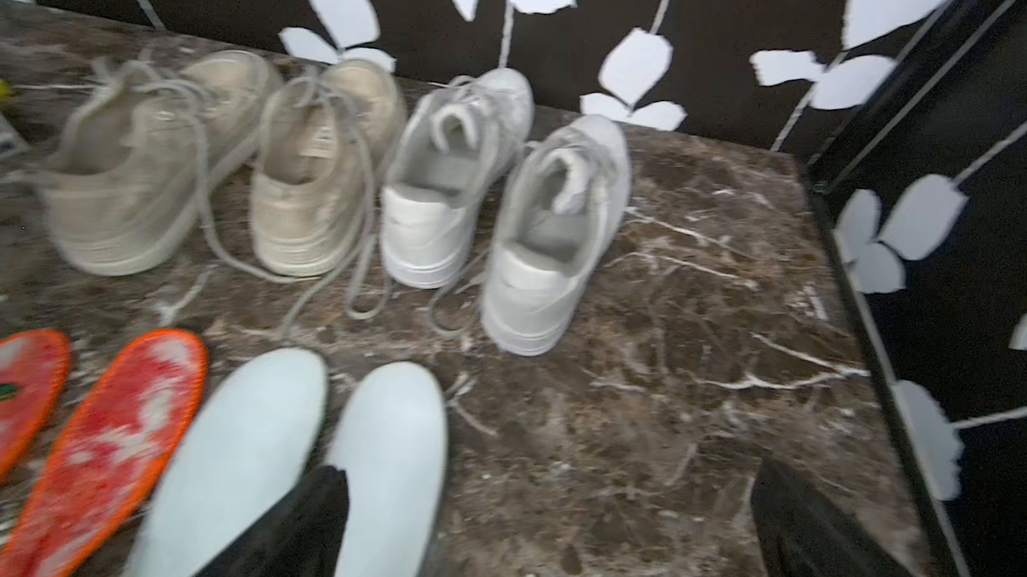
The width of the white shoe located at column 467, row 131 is 8.3 cm.
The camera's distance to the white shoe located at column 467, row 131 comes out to 35.4 cm.
